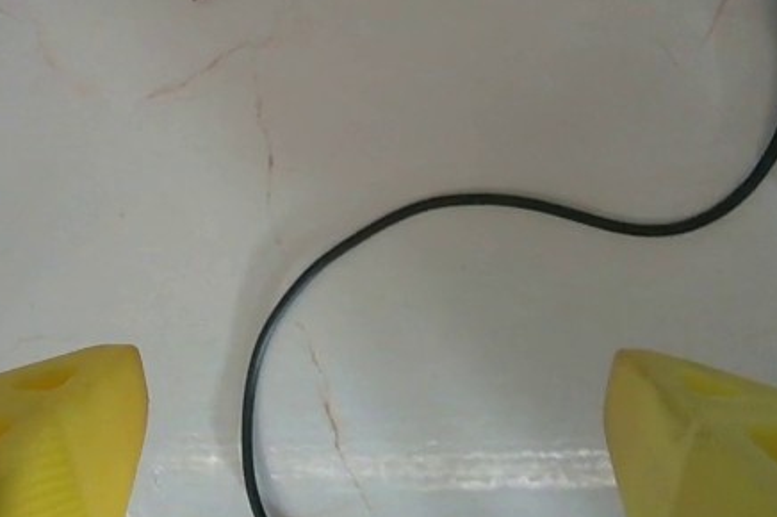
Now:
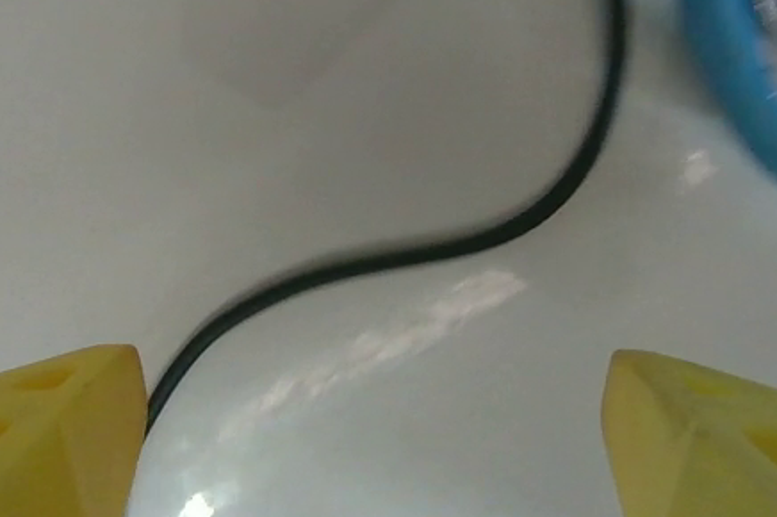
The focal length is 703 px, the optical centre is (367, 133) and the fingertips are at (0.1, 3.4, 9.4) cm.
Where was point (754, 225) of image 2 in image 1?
out of view
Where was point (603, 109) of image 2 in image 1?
[744, 184]
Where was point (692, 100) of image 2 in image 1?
out of view
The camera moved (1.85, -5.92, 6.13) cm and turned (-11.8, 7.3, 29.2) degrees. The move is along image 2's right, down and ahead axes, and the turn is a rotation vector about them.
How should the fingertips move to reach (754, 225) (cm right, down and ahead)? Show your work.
Same point in image 1: out of view, so can't triangulate
Estimated depth ≈ 11.7 cm
Right of the camera = (x - centre x) × depth / focal length = (754 - 367) × 11.7 / 703 = 6.4 cm
Down from the camera = (y - centre y) × depth / focal length = (225 - 133) × 11.7 / 703 = 1.5 cm
Offset = (right, down, depth) - fingertips = (6.4, 1.5, 11.7) - (0.1, 3.4, 9.4) = (6.3, -1.9, 2.3) cm
Between the fingers? no
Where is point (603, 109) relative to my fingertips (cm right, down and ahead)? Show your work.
Same point in image 1: (744, 184)
Lens distortion: small
Corrected for the turn = (744, 184) rotated by (11.8, -7.3, -29.2) degrees = (591, -119)
Disparity in y = -119 - 109 = -228 px
Pixels from centre = -119 - 133 = -252 px
Depth = (focal length × move down - pixels from centre × move ahead) / disparity = (703 × (-5.92) - (-252) × 6.13) / (-228) = (-4161.76 - (-1544.76)) / (-228) = -2617 / (-228) = 11.5 cm
Right of the camera = (x - centre x) × depth / focal length = (603 - 367) × 11.5 / 703 = 3.9 cm
Down from the camera = (y - centre y) × depth / focal length = (109 - 133) × 11.5 / 703 = -0.4 cm
Offset = (right, down, depth) - fingertips = (3.9, -0.4, 11.5) - (0.1, 3.4, 9.4) = (3.8, -3.8, 2.1) cm
Between the fingers? no
